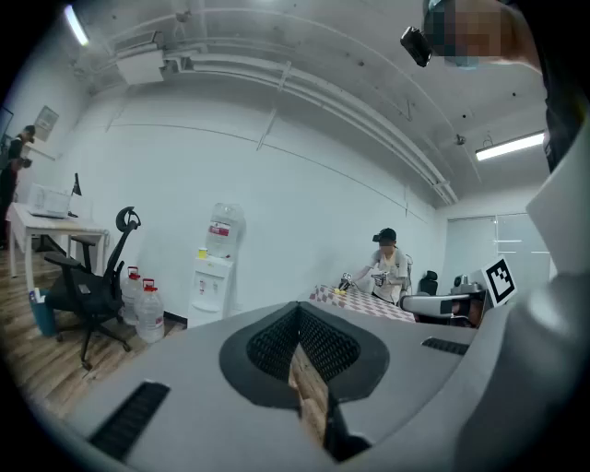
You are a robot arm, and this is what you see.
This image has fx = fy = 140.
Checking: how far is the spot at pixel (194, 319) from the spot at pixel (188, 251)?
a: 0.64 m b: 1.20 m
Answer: a
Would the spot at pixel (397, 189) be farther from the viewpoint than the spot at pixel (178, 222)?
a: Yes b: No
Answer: a
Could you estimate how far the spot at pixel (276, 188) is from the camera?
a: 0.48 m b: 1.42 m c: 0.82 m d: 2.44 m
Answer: b
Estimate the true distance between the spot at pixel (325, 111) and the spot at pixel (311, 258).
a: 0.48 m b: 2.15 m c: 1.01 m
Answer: b
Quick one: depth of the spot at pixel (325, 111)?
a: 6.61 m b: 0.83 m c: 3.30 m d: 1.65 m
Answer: d
